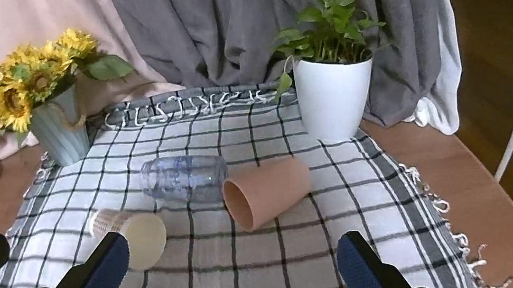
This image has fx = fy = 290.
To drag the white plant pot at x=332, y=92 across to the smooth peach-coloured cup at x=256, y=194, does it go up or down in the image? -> Down.
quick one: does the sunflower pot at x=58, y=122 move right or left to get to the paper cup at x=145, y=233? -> Right.
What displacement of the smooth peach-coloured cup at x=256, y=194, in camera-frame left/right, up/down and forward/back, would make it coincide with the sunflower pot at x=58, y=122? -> Left 14.8 inches, up 4.5 inches and forward 6.4 inches.
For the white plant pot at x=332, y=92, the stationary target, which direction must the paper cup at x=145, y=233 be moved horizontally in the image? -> Right.
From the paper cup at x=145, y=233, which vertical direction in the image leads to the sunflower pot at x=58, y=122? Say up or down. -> Up.
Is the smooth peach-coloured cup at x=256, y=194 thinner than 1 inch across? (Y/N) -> N.
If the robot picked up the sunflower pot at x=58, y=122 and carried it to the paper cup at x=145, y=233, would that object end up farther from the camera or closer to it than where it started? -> Closer.
